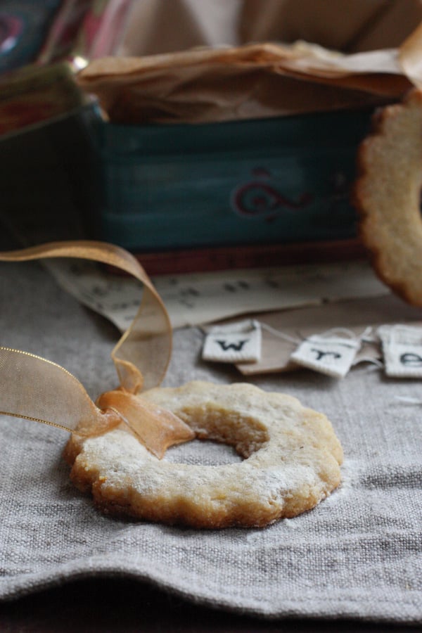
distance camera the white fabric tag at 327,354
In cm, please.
39.9 cm
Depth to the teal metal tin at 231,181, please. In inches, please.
18.0 in
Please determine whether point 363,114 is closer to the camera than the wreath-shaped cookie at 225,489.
no
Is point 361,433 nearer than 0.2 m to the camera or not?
no
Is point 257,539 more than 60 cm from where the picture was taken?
no
